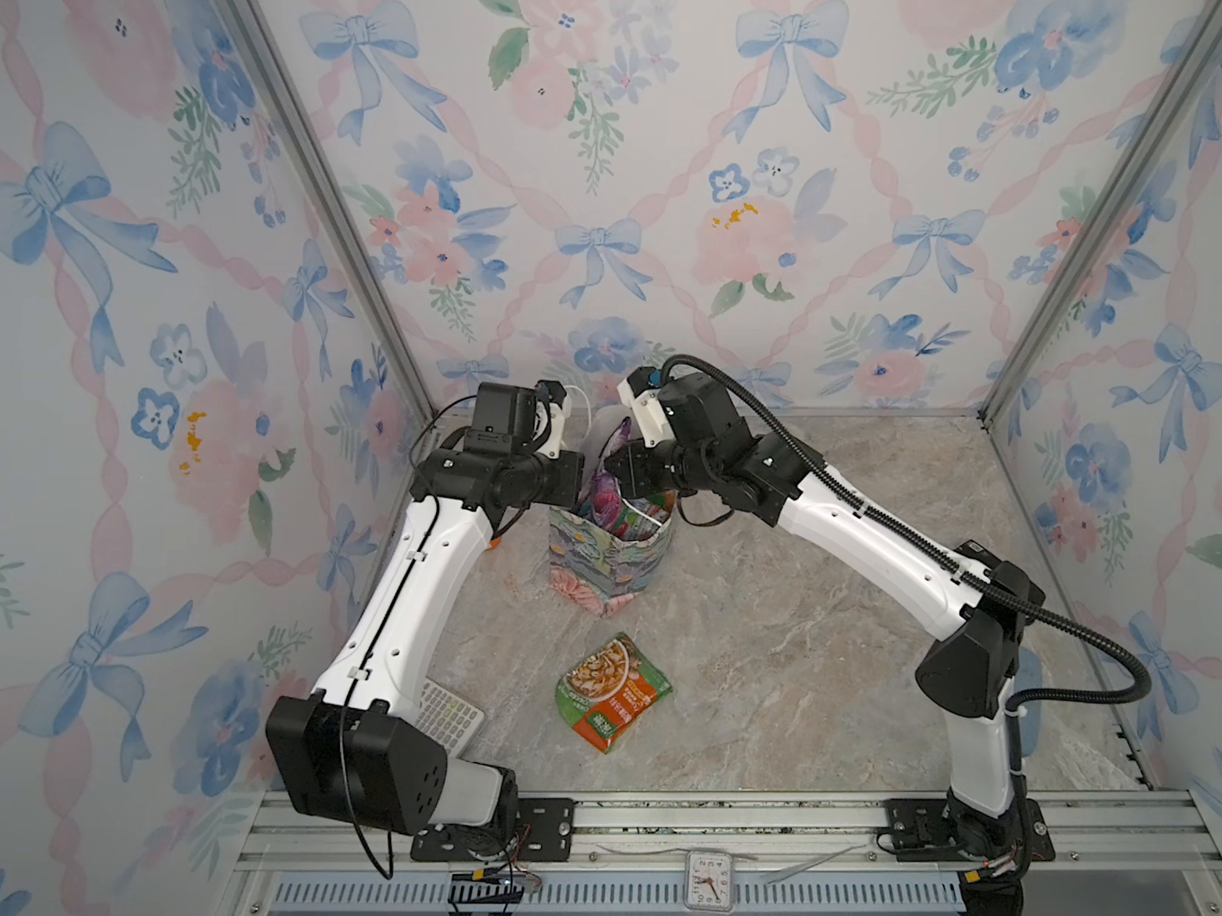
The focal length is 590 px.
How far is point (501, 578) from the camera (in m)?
0.989
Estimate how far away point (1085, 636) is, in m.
0.428
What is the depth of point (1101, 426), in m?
0.955
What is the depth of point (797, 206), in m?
0.944
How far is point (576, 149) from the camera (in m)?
0.874
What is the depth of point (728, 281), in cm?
104.2
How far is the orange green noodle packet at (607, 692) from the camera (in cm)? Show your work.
Edges: (571, 725), (643, 658)
True span ≈ 13.6 cm
Span in pixels = √((643 - 571)² + (725 - 658)²) = 98 px
Depth = focal length × true span / span in pixels = 590 × 13.6 / 98 = 81.9 cm
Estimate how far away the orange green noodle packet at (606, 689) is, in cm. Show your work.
Edges: (577, 658), (635, 720)
True span ≈ 12.7 cm
Span in pixels = √((635 - 577)² + (720 - 658)²) = 85 px
Depth = focal length × true span / span in pixels = 590 × 12.7 / 85 = 88.2 cm
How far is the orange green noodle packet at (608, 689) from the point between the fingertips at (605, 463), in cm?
34.4
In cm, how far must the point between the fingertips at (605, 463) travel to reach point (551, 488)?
9.5
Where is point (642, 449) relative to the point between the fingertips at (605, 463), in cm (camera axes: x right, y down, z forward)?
5.2, -1.5, -9.0
